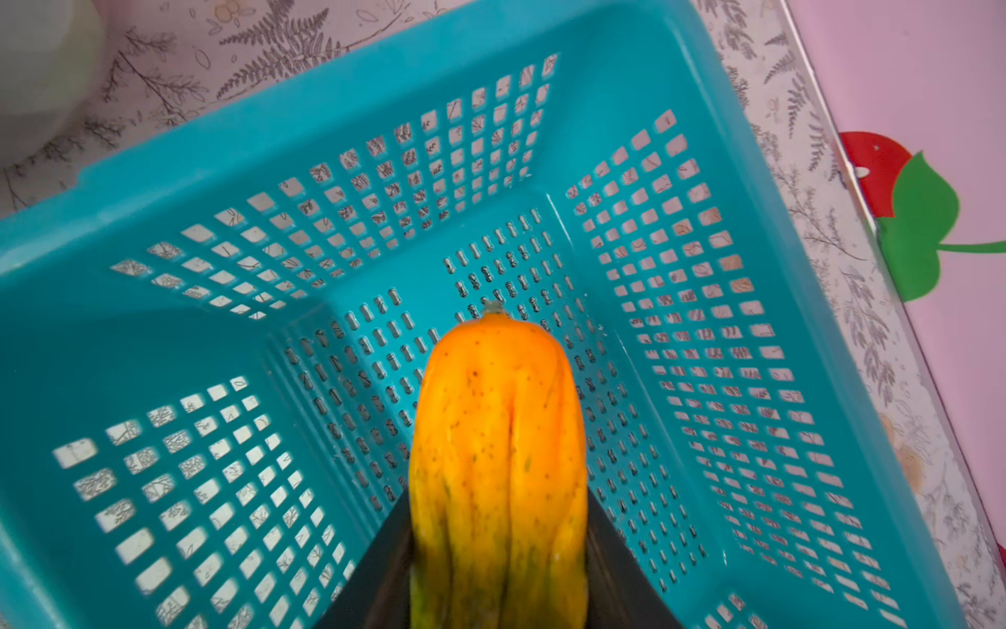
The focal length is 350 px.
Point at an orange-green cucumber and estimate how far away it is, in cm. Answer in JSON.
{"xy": [498, 425], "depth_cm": 7.3}
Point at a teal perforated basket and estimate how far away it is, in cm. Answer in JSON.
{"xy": [708, 109], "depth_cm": 13.8}
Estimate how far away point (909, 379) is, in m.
0.293
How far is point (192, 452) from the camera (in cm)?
13.7
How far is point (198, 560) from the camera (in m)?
0.122
